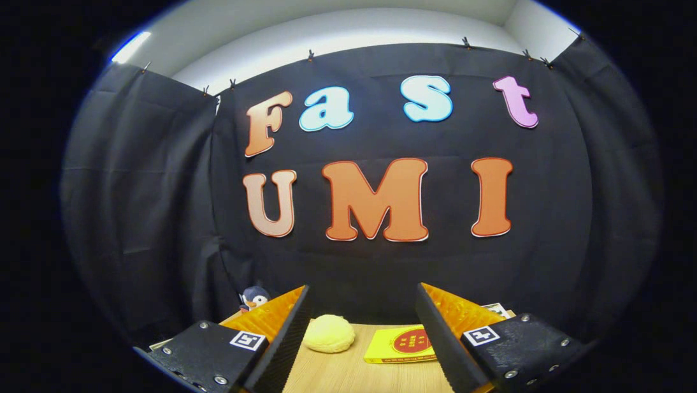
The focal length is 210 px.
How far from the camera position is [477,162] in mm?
637

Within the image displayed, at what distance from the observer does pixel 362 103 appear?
2.598 ft

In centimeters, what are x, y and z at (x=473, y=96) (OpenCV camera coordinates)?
(50.0, -47.7, 65.1)

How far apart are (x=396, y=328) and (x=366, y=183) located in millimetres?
590

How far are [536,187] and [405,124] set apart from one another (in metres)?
0.591

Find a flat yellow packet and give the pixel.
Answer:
(400, 346)

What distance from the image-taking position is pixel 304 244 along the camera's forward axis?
825mm

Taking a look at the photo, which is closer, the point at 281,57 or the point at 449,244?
the point at 449,244

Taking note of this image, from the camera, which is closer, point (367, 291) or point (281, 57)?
point (367, 291)

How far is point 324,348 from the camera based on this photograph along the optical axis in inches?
18.06

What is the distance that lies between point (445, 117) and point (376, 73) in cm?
39.3

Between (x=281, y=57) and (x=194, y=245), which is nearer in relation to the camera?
(x=194, y=245)

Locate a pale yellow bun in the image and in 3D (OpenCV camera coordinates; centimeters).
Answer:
(329, 333), at (-6.6, 46.0, 48.7)

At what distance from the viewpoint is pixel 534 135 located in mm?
557

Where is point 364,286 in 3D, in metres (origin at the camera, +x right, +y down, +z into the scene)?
(0.057, 0.390, 0.728)

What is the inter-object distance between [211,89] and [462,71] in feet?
5.645

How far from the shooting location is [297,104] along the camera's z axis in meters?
0.899

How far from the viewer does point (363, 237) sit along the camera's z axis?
74.5 centimetres

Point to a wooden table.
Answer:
(357, 392)

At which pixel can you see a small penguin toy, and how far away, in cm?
(255, 297), 58.9 cm

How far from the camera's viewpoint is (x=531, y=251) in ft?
1.765
